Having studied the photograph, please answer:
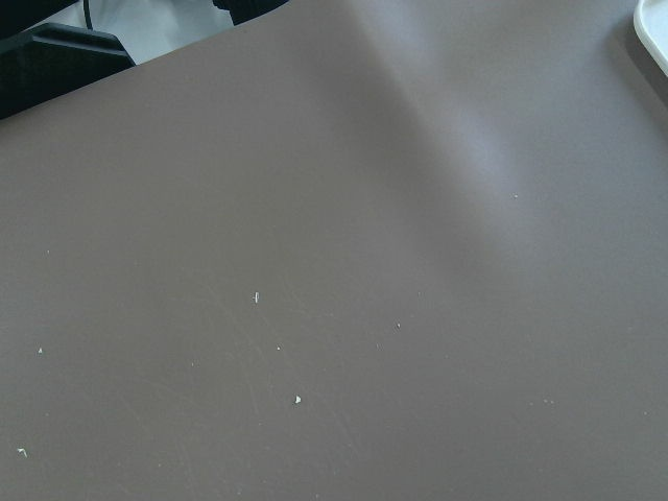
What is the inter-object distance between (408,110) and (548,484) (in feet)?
0.869

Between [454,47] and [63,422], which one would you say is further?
[454,47]

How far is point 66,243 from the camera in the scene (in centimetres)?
33.9

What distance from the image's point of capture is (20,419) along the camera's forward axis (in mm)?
313

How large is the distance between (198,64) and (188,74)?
0.012m

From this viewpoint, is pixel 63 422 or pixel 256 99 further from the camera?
pixel 256 99

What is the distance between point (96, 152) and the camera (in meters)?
0.355

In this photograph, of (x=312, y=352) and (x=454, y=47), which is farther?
(x=454, y=47)

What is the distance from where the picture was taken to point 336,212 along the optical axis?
339 mm

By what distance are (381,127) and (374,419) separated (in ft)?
0.662

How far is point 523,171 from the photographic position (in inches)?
13.49

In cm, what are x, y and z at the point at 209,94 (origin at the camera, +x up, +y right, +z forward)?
(11.9, -9.4, 36.3)

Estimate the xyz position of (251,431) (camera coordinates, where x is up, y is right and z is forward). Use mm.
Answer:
(-113, -53, 307)

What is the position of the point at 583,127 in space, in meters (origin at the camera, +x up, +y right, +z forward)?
(0.090, 0.180, 0.349)

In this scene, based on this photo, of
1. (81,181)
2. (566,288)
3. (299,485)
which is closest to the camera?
(299,485)

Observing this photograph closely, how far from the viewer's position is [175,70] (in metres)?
0.369

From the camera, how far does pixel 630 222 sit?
0.332 metres

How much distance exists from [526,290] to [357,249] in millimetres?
116

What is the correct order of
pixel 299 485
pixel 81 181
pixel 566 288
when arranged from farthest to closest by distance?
pixel 81 181 → pixel 566 288 → pixel 299 485

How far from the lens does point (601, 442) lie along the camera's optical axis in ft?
0.983

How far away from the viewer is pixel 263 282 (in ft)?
1.080

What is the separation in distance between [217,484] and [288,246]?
0.515 ft

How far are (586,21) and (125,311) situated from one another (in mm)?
399
